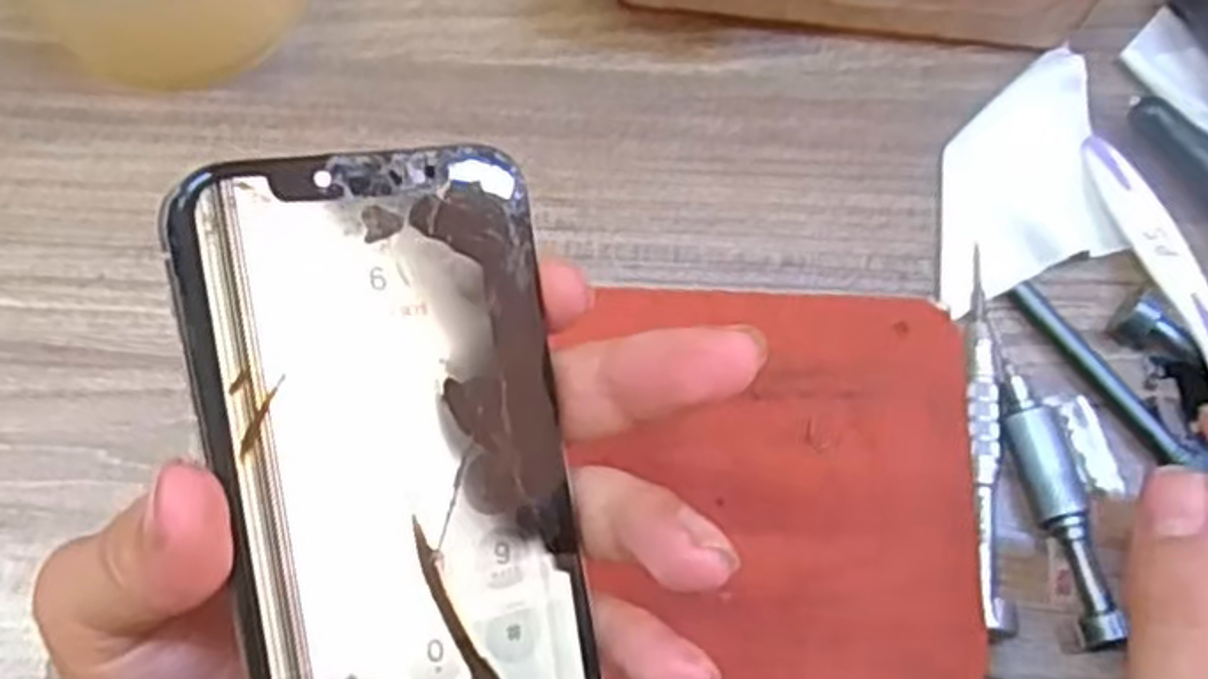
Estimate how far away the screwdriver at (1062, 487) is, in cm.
34.2
